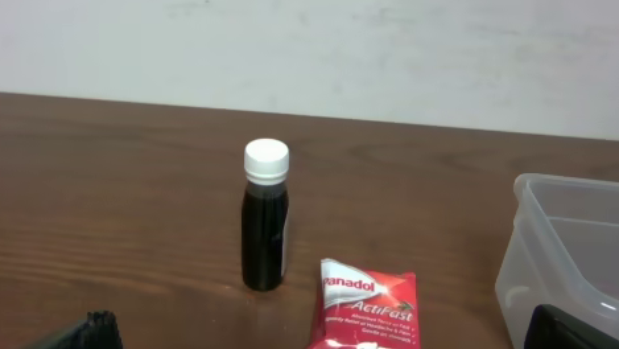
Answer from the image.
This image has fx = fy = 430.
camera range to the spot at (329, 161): 50.3 centimetres.
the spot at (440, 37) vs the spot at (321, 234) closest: The spot at (321, 234).
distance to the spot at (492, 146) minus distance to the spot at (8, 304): 27.4 centimetres.
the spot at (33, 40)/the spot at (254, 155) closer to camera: The spot at (254, 155).
